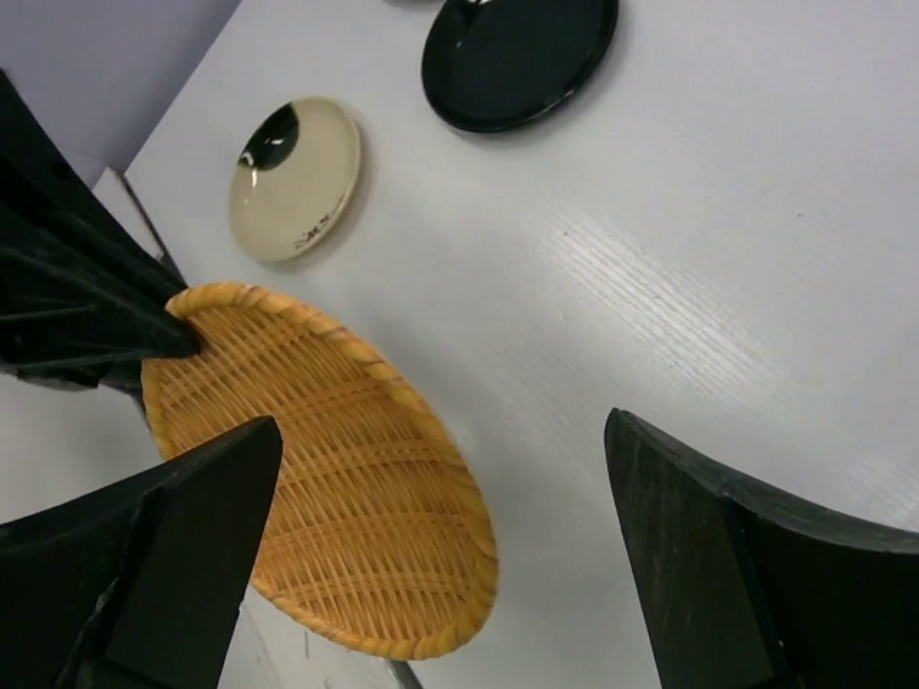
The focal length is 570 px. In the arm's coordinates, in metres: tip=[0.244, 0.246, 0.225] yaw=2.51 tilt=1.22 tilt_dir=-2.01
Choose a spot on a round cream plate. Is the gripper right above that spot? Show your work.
Round cream plate: at (295, 177)
Where the gripper would land: (621, 474)
Gap right in the image ≈ -0.256 m
Gap up in the image ≈ 0.265 m
Image right, in the arm's axes = (cos(yaw), sin(yaw)) = (cos(2.51), sin(2.51)) = (-0.807, 0.590)
Image up, in the arm's axes = (-sin(yaw), cos(yaw)) = (-0.590, -0.807)
Move = gap right × image right + gap up × image up = -0.256 × (-0.807, 0.590) + 0.265 × (-0.590, -0.807) = (0.050, -0.365) m
Goal = tip + move = (0.244, 0.246) + (0.050, -0.365) = (0.294, -0.119) m
Length of the move = √(0.050² + (-0.365)²) = 0.368 m
Lined up (within 0.02 m)? 0.368 ≥ 0.02, so no
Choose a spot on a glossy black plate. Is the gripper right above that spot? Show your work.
Glossy black plate: at (521, 50)
Where the gripper would land: (621, 474)
Gap right in the image ≈ -0.038 m
Gap up in the image ≈ 0.296 m
Image right, in the arm's axes = (cos(yaw), sin(yaw)) = (cos(2.51), sin(2.51)) = (-0.807, 0.590)
Image up, in the arm's axes = (-sin(yaw), cos(yaw)) = (-0.590, -0.807)
Move = gap right × image right + gap up × image up = -0.038 × (-0.807, 0.590) + 0.296 × (-0.590, -0.807) = (-0.144, -0.261) m
Goal = tip + move = (0.244, 0.246) + (-0.144, -0.261) = (0.100, -0.015) m
Length of the move = √((-0.144)² + (-0.261)²) = 0.298 m
Lined up (within 0.02 m)? 0.298 ≥ 0.02, so no
